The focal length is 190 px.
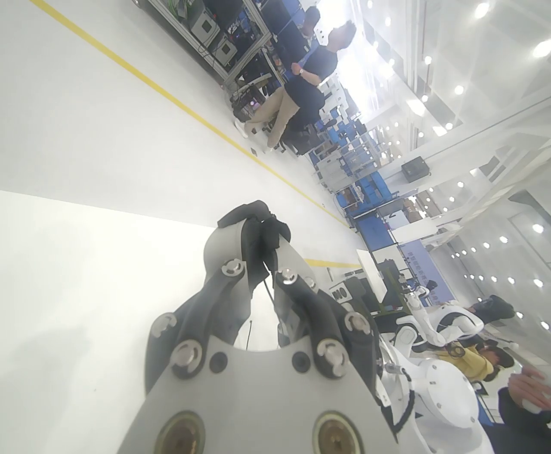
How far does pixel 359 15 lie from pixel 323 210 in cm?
592.1

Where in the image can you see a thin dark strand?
(270, 294)

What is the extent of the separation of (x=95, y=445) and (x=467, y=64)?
26.812 ft

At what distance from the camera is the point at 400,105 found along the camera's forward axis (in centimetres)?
609.9

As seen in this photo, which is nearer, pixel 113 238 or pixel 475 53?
pixel 113 238

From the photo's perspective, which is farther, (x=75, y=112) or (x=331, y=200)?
(x=331, y=200)

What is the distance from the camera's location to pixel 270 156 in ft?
10.460

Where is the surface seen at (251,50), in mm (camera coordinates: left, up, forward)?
(186, 2332, 2559)

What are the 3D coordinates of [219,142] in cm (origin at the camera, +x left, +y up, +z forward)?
(50.2, 91.2, 210.3)

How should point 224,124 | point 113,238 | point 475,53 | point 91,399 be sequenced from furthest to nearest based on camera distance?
1. point 475,53
2. point 224,124
3. point 113,238
4. point 91,399

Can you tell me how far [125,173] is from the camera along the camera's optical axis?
1.129 m

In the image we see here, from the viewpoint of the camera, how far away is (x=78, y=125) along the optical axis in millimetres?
1041

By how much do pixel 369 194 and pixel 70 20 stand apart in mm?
6586

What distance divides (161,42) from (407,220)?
7725 mm

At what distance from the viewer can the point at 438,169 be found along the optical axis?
18.649 feet

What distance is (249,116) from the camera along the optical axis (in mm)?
2823

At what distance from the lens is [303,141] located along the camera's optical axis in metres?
4.165

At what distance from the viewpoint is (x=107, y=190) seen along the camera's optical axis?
3.327 feet
